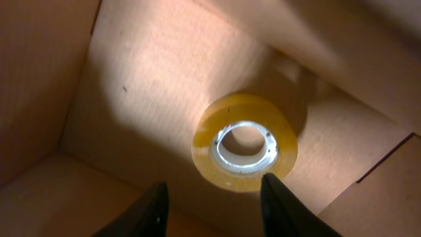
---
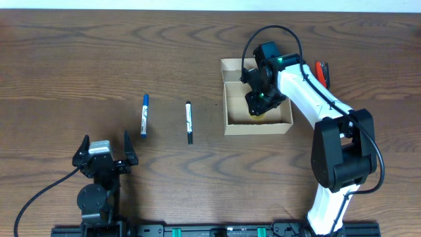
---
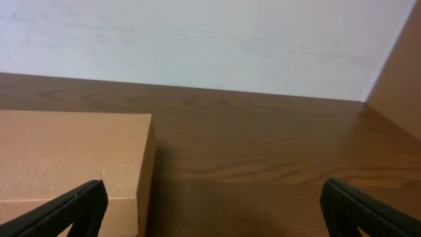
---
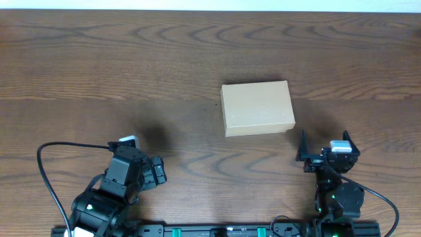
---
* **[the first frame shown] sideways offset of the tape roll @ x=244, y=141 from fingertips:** right by 0.9 in
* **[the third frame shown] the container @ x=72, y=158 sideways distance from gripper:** left by 4.9 in
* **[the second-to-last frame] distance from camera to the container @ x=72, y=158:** 7.5 in
